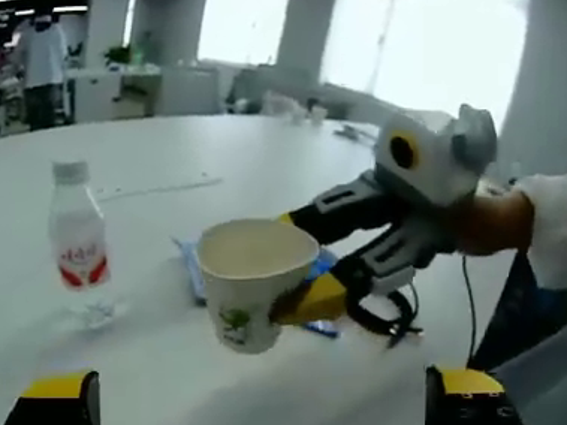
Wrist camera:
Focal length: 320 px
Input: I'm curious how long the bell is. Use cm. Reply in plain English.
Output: I don't see the bell anywhere in the frame.
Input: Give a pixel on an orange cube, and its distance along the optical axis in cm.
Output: I can't tell, because I don't see any orange cube.
